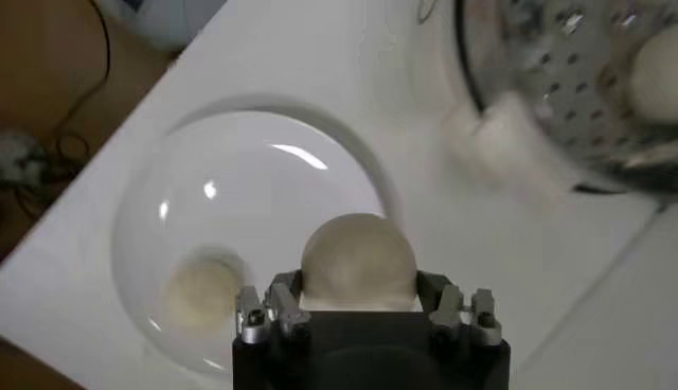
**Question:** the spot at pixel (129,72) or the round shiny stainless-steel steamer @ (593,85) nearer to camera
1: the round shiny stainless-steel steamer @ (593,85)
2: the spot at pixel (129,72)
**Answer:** 1

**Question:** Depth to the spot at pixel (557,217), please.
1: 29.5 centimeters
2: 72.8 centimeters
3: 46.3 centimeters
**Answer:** 3

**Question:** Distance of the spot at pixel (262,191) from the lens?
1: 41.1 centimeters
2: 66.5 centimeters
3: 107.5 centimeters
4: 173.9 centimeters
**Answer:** 1

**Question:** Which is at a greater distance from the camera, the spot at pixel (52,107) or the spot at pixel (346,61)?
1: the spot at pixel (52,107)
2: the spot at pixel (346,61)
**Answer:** 1

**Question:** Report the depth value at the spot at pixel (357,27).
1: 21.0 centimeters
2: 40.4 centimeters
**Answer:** 2

